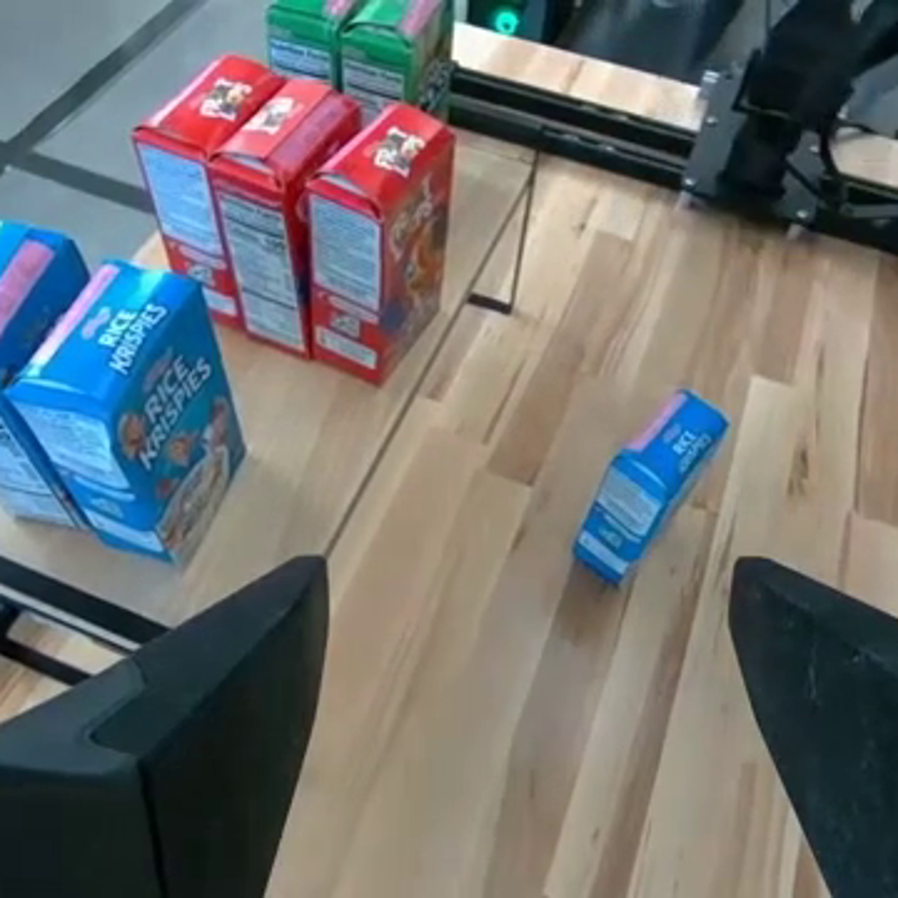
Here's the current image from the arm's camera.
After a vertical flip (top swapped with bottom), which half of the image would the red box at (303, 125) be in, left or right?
left
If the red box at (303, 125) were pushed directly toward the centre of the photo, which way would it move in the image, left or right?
right
